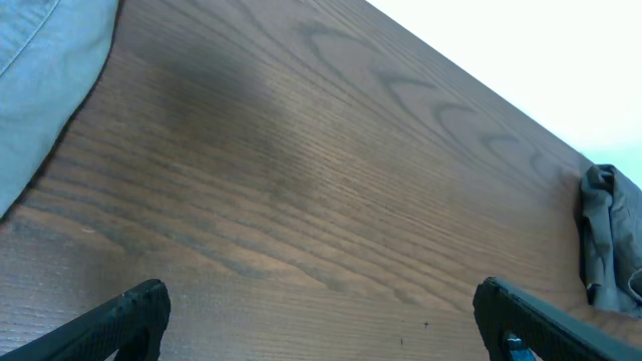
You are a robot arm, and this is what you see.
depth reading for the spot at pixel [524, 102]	21.8 inches.
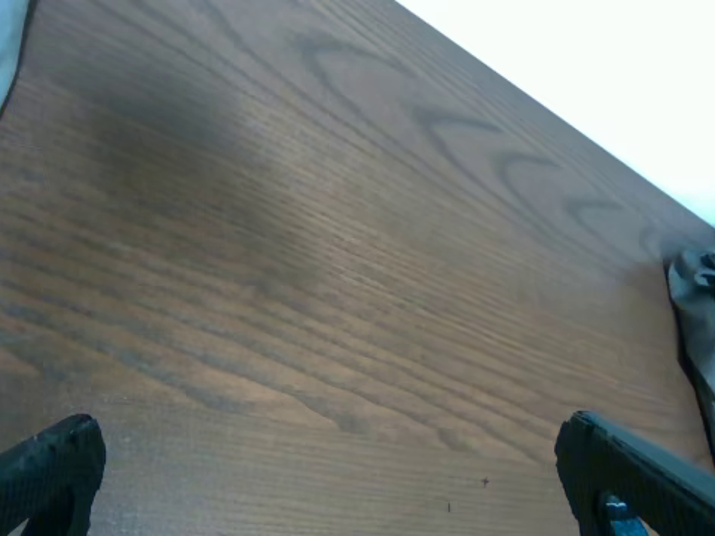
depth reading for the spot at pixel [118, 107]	10.2 inches.
